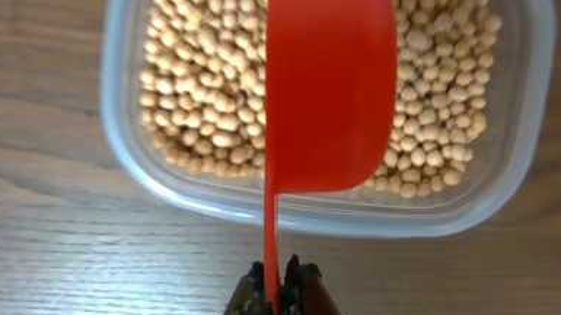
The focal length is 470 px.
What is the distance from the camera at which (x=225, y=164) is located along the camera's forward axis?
18.6 cm

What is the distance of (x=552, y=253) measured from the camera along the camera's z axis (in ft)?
0.874

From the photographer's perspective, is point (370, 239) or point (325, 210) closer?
point (325, 210)

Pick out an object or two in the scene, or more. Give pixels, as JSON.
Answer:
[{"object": "clear plastic tub", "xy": [522, 70]}, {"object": "red scoop", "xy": [325, 70]}]

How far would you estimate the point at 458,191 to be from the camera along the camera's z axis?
0.191 m

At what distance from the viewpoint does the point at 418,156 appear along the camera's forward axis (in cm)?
19.7

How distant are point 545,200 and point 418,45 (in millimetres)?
133

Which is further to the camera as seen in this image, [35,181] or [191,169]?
[35,181]

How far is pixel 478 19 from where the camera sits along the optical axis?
0.617ft

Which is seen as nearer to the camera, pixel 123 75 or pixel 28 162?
pixel 123 75

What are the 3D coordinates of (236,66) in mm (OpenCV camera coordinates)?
(-17, -35, 182)

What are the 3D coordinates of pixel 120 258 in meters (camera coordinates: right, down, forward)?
(-0.084, 0.053, 0.247)

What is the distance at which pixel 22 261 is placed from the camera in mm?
243

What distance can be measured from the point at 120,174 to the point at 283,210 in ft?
0.337

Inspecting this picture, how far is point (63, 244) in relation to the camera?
0.798 feet

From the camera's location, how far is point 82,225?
242 millimetres

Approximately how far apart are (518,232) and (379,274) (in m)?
0.079

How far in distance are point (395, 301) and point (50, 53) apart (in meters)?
0.222
